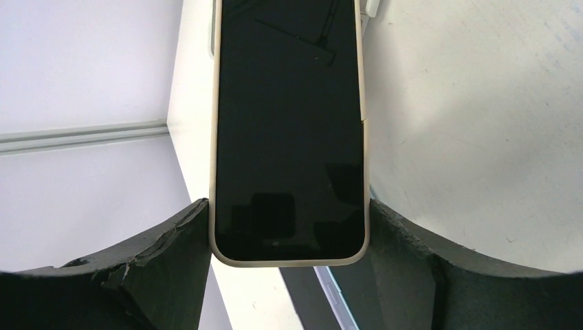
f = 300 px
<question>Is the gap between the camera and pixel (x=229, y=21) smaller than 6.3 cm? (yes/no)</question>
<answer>no</answer>
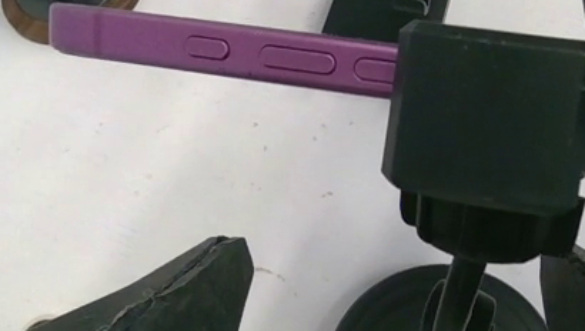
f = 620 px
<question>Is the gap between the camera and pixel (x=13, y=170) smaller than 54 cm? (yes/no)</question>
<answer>yes</answer>
